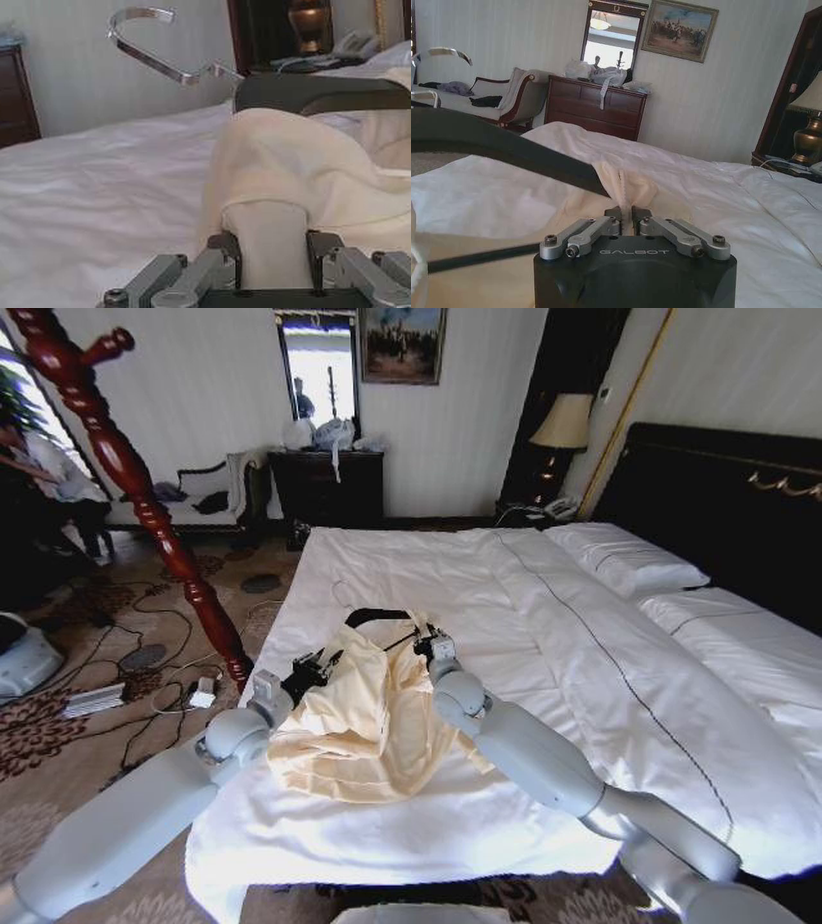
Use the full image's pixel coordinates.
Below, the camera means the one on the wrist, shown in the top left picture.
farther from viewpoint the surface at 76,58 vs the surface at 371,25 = the surface at 76,58
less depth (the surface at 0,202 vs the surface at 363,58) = the surface at 0,202
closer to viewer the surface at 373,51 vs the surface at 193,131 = the surface at 193,131
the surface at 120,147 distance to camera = 1.36 m
